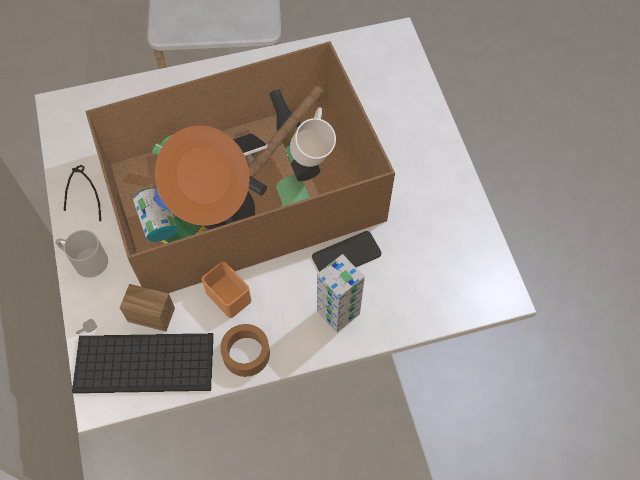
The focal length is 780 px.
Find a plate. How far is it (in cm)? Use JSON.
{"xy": [202, 175], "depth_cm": 171.9}
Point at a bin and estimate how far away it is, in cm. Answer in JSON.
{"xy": [226, 289], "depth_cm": 181.1}
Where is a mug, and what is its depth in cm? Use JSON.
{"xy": [313, 141], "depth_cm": 180.6}
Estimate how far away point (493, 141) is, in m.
2.907
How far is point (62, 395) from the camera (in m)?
2.326
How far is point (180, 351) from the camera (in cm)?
172.7
